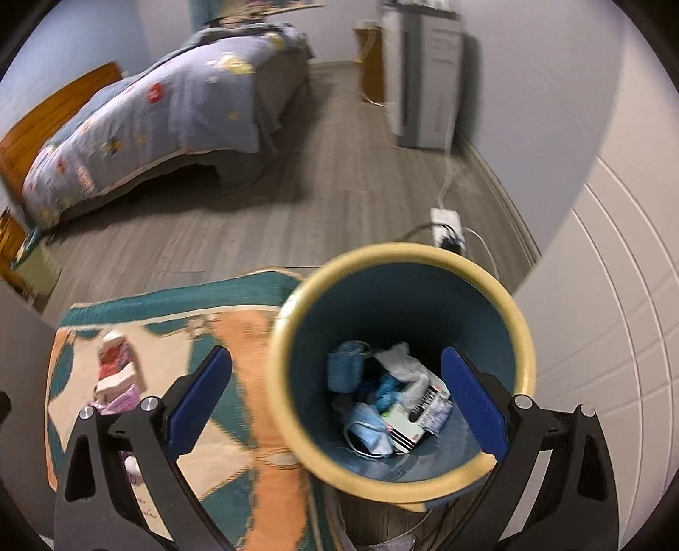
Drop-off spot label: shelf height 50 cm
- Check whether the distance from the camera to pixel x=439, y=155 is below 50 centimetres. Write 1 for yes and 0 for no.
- 0
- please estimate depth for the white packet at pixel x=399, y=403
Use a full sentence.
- The estimated depth of the white packet at pixel x=399, y=403 from the camera is 34.3 centimetres.
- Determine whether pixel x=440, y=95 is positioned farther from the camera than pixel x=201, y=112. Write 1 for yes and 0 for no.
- 1
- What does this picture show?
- A wrist or hand-held camera looks down past two open gripper fingers at a round bin with a yellowish rim and crumpled trash inside, beside a patterned cloth, with a bedroom behind.
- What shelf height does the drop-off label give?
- 50 cm
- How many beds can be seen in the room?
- One bed
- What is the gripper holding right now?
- Nothing, it is empty
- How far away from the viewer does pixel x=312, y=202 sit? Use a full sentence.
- Looking through the camera, pixel x=312, y=202 is about 77.0 centimetres away.
